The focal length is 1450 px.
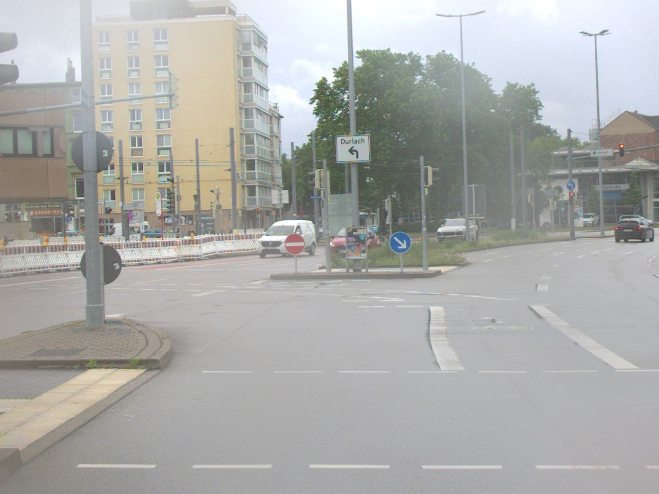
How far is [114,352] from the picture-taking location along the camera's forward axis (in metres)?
16.0

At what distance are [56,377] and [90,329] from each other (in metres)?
5.13

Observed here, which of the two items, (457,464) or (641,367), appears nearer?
(457,464)

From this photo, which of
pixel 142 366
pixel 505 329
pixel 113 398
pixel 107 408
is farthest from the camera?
pixel 505 329

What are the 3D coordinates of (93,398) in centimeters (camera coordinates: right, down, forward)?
(-206, 132, 1269)

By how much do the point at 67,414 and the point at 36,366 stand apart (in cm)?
366

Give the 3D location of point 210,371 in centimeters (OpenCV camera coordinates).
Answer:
(-126, 131, 1530)

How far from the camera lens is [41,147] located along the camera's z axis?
211 ft

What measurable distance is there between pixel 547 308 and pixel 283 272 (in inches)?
603

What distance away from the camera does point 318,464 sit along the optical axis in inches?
369

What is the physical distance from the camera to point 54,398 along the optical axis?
41.4 ft

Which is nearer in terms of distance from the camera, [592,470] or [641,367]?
[592,470]

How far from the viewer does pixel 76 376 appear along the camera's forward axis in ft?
47.7

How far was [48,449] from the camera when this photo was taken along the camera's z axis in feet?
32.3

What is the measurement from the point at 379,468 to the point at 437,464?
0.42 meters

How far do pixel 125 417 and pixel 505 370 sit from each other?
498 cm

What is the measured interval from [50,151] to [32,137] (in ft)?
3.37

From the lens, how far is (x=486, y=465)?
9.28 meters

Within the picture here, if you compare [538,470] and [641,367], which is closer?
[538,470]

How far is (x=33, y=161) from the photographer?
209 ft

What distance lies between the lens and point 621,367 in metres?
15.3

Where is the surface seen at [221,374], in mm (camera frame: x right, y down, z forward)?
(-1105, 1296, 14775)

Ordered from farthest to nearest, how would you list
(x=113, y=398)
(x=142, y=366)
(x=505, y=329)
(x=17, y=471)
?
(x=505, y=329), (x=142, y=366), (x=113, y=398), (x=17, y=471)
